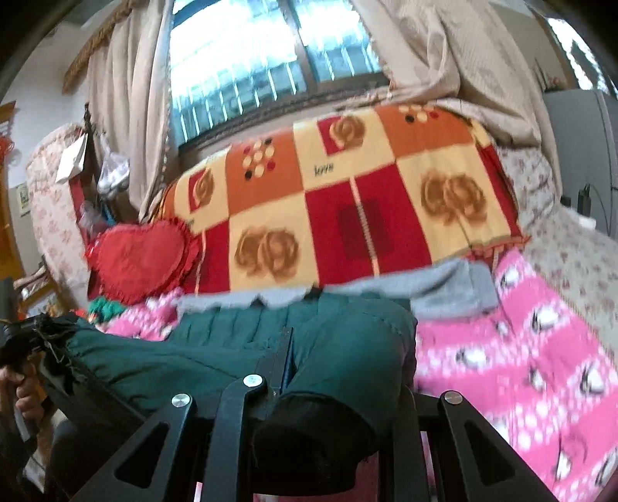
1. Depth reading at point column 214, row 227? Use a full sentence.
From the lens, point column 214, row 227 is about 74.1 cm away.
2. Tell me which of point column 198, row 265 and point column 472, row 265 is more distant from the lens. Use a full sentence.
When point column 198, row 265 and point column 472, row 265 are compared by camera distance, the farther is point column 198, row 265.
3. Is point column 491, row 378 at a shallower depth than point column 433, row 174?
Yes
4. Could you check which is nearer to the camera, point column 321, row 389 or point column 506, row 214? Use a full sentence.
Looking at point column 321, row 389 and point column 506, row 214, what sits nearer the lens is point column 321, row 389.
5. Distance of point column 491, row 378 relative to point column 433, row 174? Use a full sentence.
Measured point to point, point column 433, row 174 and point column 491, row 378 are 48.9 cm apart.
